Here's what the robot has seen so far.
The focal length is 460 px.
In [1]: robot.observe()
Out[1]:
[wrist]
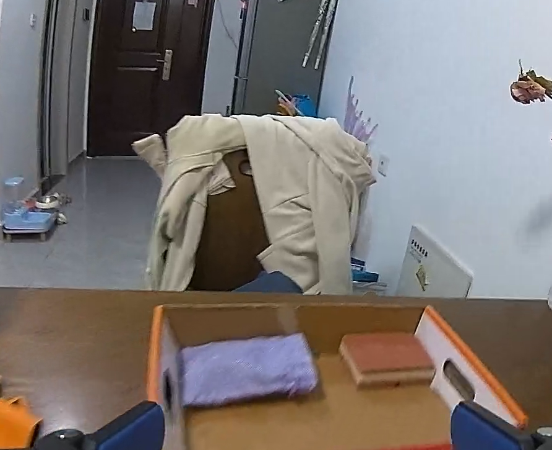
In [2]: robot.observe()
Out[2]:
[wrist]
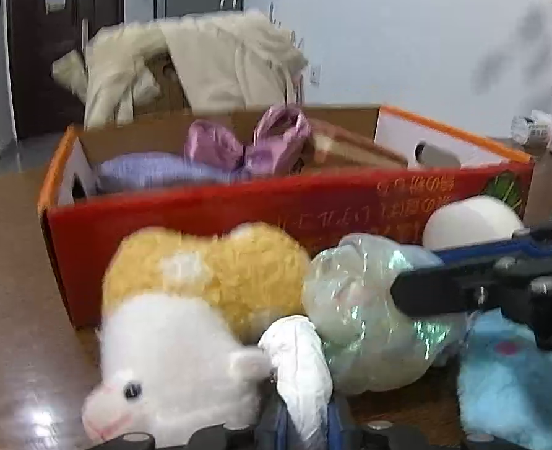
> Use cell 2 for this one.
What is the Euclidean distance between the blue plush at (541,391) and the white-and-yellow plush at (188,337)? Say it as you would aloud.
Thirteen centimetres.
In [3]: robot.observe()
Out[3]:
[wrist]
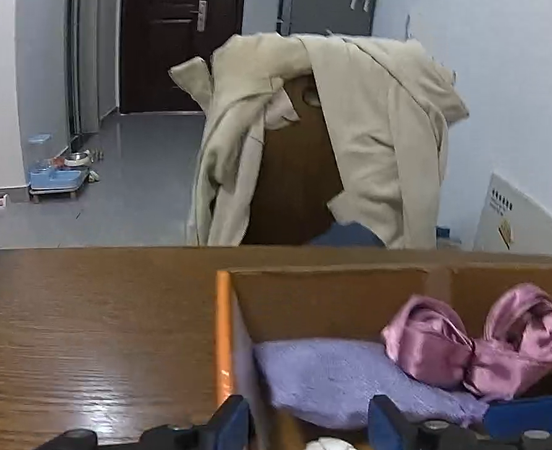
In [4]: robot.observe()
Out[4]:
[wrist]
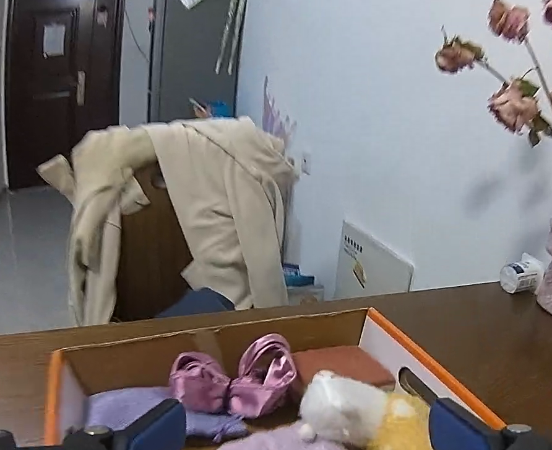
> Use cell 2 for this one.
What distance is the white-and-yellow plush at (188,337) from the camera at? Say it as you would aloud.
Sixteen centimetres.
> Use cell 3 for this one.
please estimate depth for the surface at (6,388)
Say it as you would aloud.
Twenty-six centimetres.
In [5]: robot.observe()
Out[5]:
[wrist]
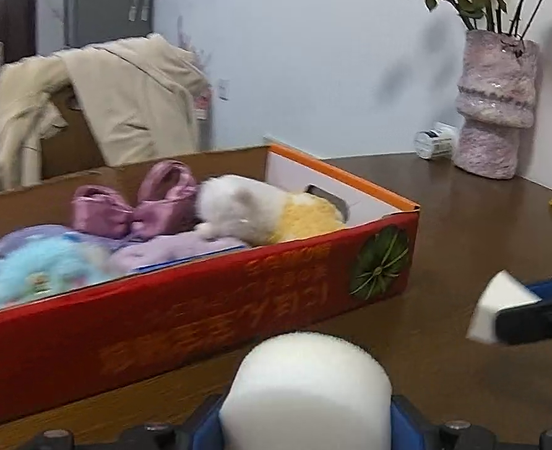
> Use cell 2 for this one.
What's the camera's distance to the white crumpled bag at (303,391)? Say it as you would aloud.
Thirteen centimetres.
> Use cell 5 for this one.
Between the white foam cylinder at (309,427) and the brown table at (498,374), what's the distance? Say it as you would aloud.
Twenty-one centimetres.
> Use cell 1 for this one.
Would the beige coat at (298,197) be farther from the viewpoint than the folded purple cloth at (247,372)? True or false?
True.
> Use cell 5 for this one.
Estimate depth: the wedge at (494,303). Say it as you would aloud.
Twenty-one centimetres.
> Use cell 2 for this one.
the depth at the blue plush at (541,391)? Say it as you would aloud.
Fifteen centimetres.
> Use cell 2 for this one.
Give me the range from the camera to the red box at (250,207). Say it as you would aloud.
Twenty-four centimetres.
